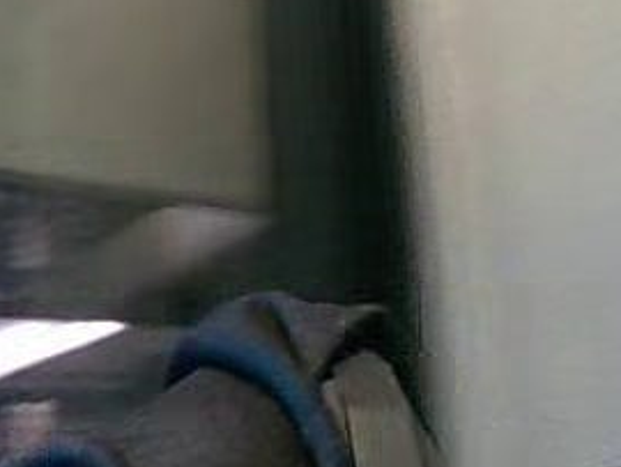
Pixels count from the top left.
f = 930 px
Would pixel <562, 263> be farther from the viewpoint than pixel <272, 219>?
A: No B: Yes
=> A
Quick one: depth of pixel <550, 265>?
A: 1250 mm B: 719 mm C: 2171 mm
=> B
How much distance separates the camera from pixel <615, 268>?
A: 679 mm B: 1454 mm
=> A
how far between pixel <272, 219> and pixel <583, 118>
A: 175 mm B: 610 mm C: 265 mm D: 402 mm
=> C
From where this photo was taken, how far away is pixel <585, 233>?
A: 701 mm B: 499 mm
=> A
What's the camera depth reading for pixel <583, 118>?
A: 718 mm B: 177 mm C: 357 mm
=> A
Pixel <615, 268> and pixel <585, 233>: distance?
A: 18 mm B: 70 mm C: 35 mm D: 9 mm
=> C
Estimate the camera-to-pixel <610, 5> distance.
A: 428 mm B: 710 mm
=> B
